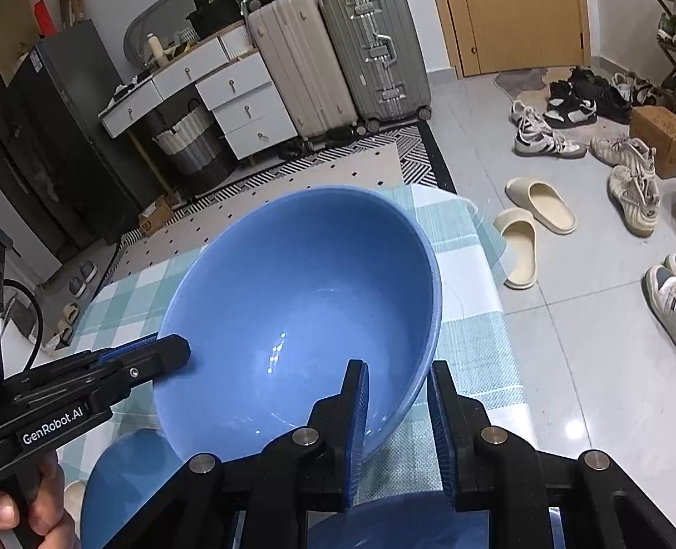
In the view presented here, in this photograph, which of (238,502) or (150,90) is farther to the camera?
(150,90)

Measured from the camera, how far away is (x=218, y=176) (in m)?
2.211

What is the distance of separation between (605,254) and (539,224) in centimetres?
25.5

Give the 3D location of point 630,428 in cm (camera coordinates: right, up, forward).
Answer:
(68.0, -37.1, 52.3)

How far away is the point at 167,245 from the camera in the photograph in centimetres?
195.6

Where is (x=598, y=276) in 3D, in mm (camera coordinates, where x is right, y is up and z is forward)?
(773, 2, 803)

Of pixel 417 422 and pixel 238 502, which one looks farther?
pixel 417 422

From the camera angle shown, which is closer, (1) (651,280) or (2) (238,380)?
(2) (238,380)

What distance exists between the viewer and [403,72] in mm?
1614

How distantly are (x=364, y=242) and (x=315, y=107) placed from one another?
190.0 cm

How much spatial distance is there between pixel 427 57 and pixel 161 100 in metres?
1.886

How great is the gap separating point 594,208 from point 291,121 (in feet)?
5.541

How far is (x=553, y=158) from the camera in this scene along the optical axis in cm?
119.4

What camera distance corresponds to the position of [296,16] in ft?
4.590

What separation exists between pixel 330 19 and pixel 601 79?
1555mm

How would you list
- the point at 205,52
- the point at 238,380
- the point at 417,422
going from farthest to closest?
1. the point at 205,52
2. the point at 417,422
3. the point at 238,380

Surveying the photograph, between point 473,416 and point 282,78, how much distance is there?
79.26 inches

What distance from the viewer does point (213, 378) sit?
0.182 meters

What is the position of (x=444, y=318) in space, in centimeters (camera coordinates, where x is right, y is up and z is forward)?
(10.1, -4.2, 31.0)

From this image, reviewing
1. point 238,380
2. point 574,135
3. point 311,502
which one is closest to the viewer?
point 311,502

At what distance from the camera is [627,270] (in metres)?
0.763

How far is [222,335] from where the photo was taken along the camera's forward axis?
199 mm

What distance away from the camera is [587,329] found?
0.730m
